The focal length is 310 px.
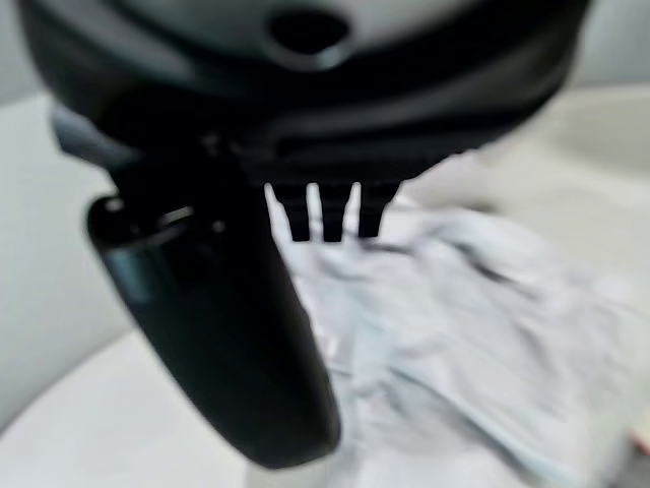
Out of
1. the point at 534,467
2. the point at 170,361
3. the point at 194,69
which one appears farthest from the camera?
the point at 534,467

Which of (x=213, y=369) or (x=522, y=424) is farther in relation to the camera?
(x=522, y=424)

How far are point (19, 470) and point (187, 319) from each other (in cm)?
47.3

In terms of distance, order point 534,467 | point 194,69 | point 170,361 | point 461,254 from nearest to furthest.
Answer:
point 194,69
point 170,361
point 534,467
point 461,254

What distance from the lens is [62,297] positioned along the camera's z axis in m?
0.415

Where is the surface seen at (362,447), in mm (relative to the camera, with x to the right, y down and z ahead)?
(27, 137, 219)

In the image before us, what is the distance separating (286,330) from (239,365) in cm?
1.2

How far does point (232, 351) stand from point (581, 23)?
87 millimetres

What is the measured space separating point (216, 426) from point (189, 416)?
283mm

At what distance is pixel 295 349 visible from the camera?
0.070 meters

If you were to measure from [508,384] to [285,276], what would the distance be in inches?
8.70

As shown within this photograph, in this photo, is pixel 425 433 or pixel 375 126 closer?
pixel 375 126

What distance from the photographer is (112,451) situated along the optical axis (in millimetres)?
309

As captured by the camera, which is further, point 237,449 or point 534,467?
point 534,467

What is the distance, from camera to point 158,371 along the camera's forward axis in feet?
1.224

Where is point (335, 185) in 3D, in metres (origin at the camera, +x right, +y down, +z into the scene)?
(0.003, -0.019, 0.083)

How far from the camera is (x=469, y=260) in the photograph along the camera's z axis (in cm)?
32.2

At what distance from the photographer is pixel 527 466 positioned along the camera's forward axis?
0.638 feet

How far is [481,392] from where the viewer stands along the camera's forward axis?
0.706 ft

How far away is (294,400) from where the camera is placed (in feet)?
0.240

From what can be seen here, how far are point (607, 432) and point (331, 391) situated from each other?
24.8 centimetres

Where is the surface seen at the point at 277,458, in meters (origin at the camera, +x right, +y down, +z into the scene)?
(-0.012, 0.053, 0.081)

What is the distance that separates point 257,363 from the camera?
0.216ft
